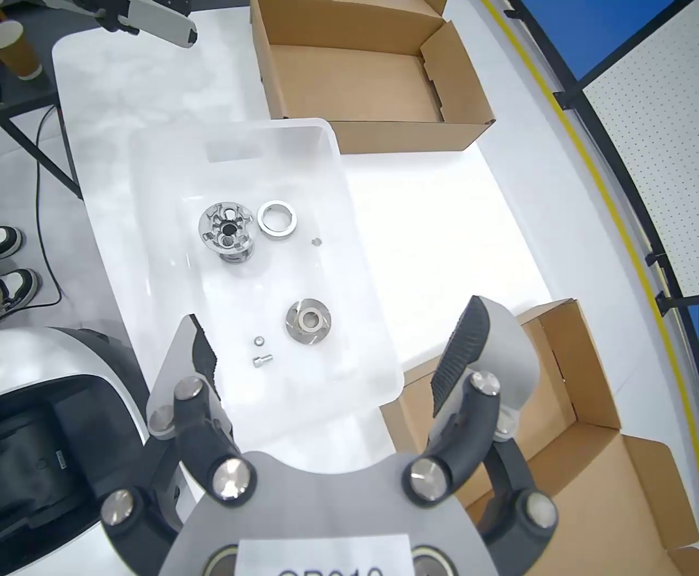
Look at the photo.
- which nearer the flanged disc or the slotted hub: the slotted hub
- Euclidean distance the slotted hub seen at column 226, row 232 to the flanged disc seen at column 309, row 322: 13.7 centimeters
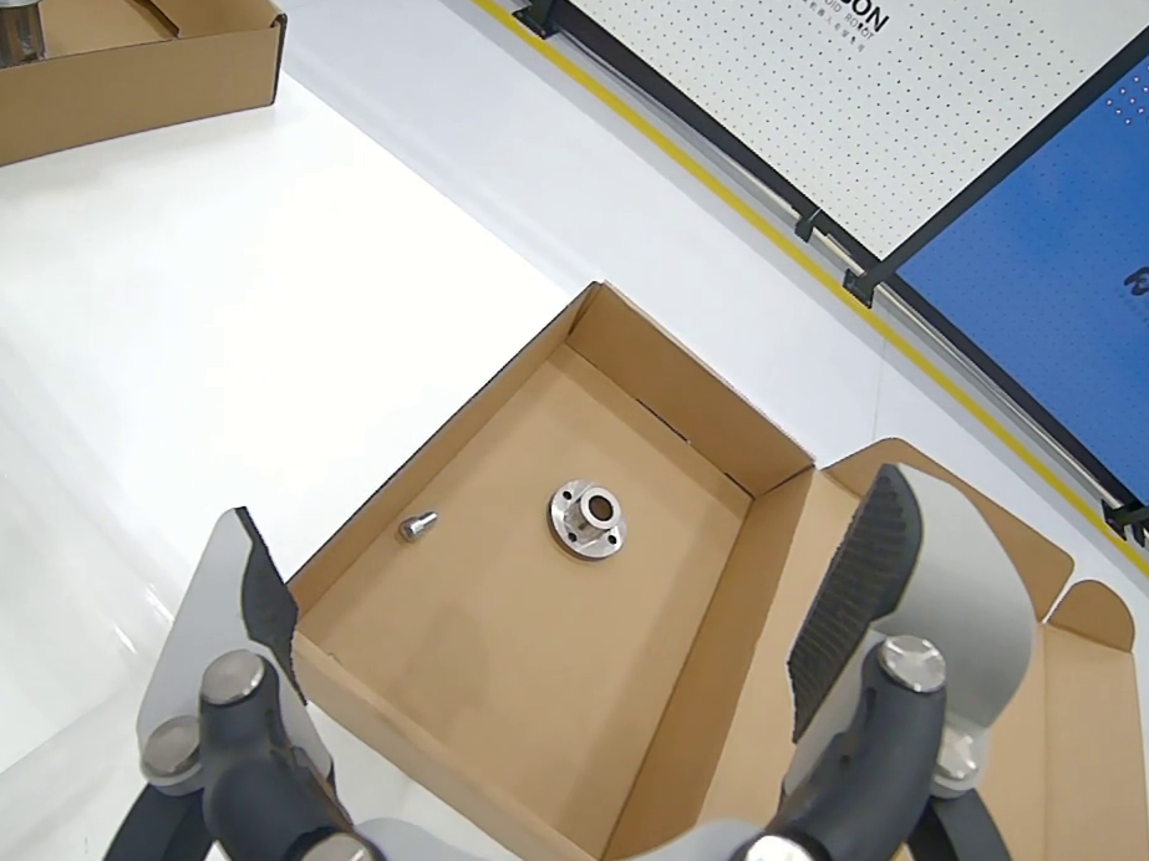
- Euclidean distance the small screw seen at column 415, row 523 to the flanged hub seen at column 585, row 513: 10.3 centimeters
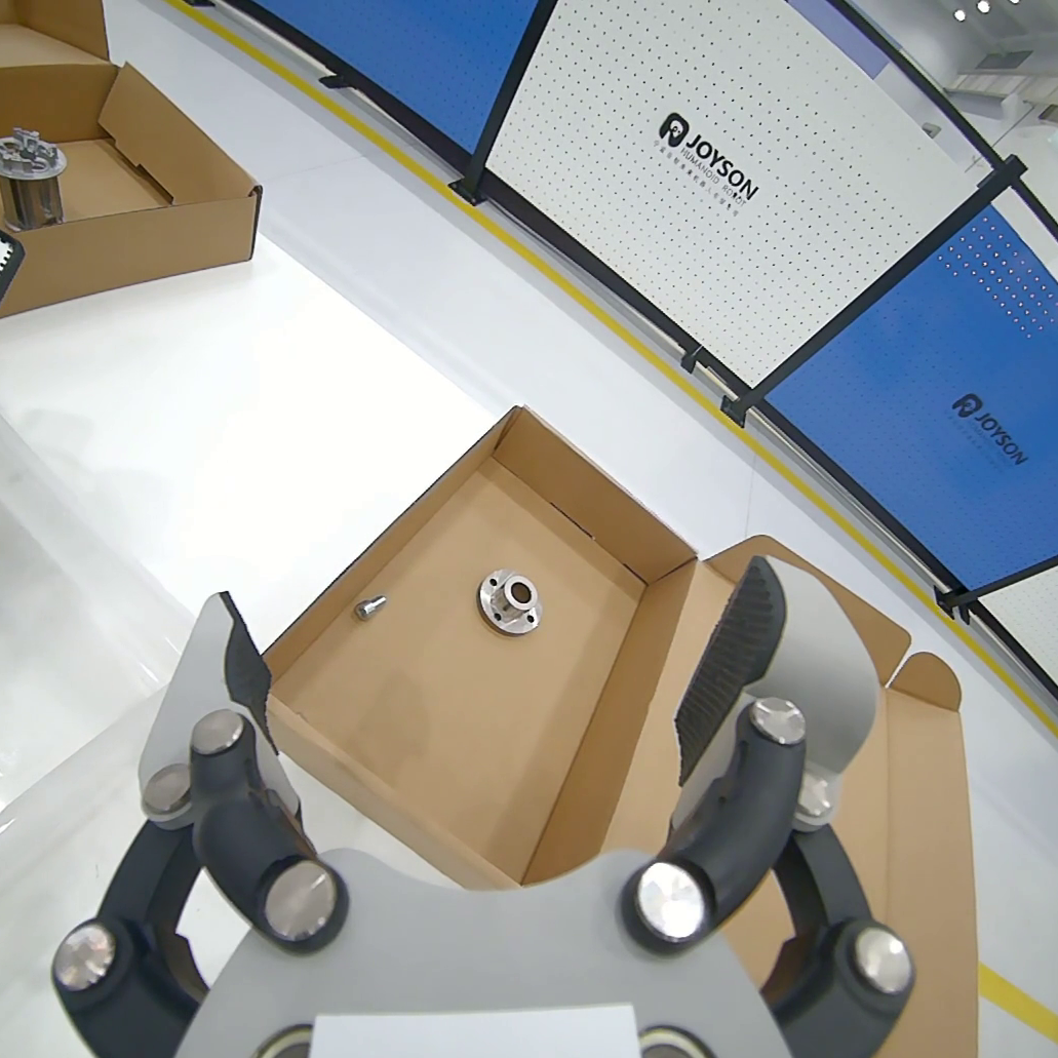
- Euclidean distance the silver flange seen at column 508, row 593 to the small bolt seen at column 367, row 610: 10.4 centimeters
